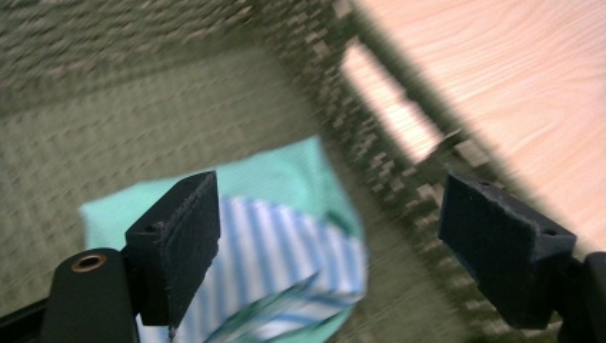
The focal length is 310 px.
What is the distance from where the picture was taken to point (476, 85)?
311mm

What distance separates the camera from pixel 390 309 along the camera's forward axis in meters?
0.206

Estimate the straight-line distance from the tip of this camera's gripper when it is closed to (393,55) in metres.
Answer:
0.082

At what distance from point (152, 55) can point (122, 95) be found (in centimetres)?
5.0

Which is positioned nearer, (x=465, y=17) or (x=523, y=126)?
(x=523, y=126)

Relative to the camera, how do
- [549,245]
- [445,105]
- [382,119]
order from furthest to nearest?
1. [382,119]
2. [445,105]
3. [549,245]

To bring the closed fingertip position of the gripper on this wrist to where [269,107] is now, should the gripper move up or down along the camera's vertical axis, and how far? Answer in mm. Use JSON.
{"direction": "up", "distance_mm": 63}

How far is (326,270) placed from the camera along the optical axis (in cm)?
19.8

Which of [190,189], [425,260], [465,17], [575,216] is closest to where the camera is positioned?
[190,189]

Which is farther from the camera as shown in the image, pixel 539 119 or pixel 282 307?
pixel 539 119

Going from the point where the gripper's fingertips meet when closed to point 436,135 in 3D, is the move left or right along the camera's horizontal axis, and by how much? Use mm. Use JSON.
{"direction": "right", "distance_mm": 54}

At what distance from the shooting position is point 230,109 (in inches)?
10.43

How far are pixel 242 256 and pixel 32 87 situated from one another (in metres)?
0.231

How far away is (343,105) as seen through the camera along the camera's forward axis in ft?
0.721

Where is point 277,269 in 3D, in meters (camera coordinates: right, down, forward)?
(-0.016, 0.062, 0.197)

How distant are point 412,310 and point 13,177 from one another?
0.972 feet

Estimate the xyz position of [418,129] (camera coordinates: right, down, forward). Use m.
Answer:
(0.103, -0.038, 0.279)

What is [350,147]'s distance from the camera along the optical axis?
0.240 metres

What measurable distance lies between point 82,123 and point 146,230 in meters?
0.237

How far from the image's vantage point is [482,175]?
0.135 metres

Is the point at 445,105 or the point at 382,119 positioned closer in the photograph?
the point at 445,105

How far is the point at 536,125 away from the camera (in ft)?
0.968

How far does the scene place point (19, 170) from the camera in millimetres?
225

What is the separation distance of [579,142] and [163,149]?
374 mm

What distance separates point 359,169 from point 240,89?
12.6 cm

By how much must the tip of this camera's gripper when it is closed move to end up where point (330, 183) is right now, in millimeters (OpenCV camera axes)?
(12, 2, 128)

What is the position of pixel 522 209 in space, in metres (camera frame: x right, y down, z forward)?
(0.051, 0.009, 0.072)
